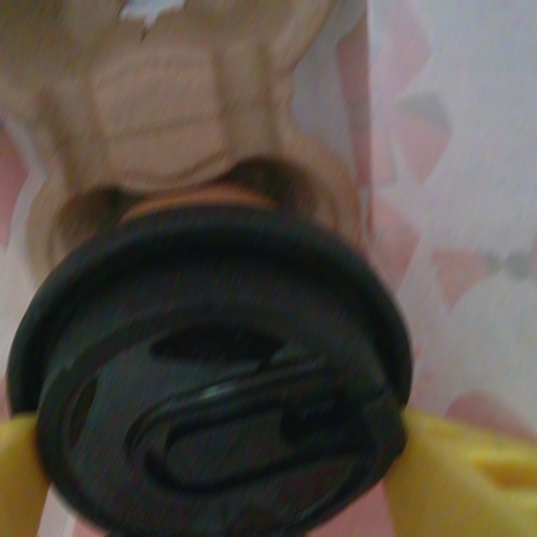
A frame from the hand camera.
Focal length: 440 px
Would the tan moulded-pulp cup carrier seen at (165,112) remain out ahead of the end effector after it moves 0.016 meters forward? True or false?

True.

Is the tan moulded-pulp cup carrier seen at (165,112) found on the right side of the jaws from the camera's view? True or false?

False.

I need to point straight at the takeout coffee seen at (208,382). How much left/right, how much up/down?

0.001 meters left / 0.022 meters up.

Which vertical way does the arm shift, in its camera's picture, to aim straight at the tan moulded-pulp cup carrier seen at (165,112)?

Up.

